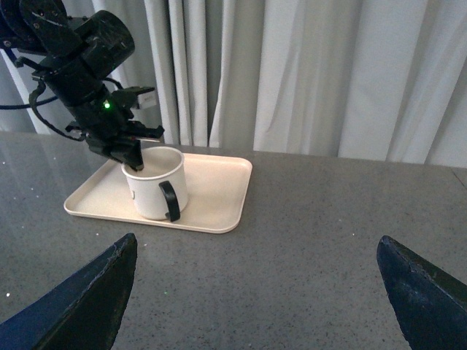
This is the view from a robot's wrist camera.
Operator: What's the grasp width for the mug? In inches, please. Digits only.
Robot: 3.4
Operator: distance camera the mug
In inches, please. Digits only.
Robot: 16.6
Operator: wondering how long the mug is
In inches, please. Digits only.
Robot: 4.8
